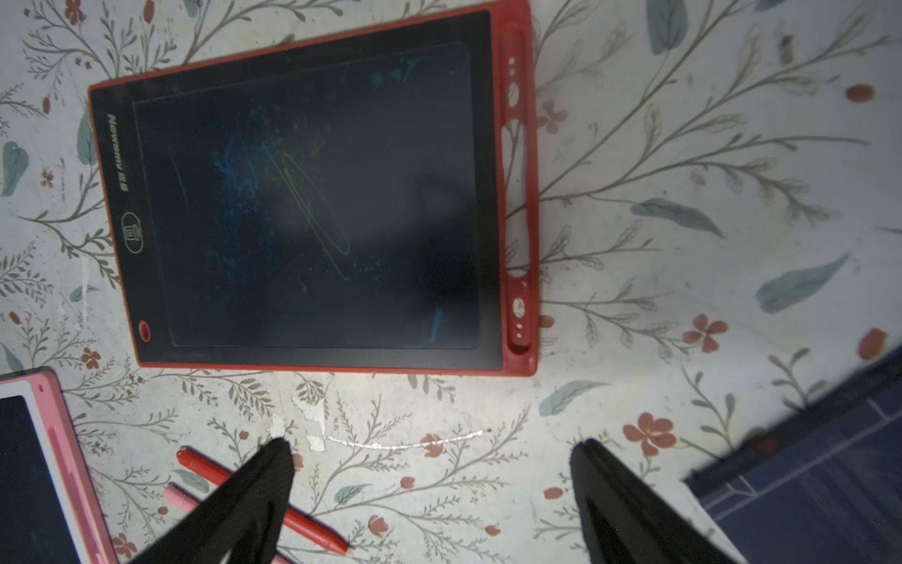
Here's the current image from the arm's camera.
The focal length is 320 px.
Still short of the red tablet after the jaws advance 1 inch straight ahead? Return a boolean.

true

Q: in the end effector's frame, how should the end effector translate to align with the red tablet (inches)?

left: 2 inches, up: 2 inches

